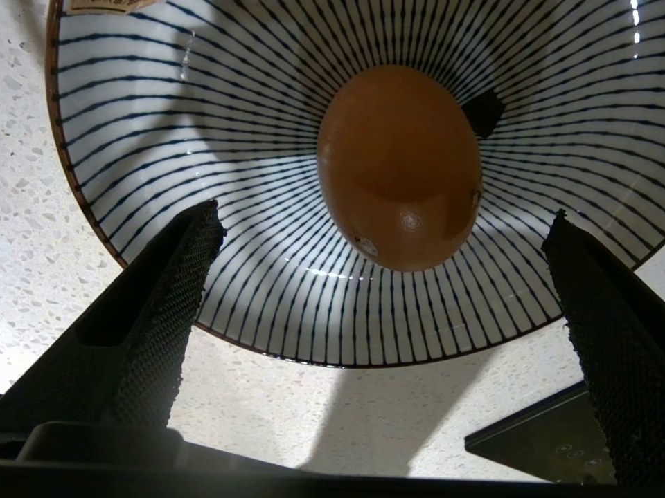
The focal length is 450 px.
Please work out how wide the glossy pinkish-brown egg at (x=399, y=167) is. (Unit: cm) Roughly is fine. 4 cm.
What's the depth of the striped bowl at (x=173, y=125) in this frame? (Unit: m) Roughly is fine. 0.13 m.
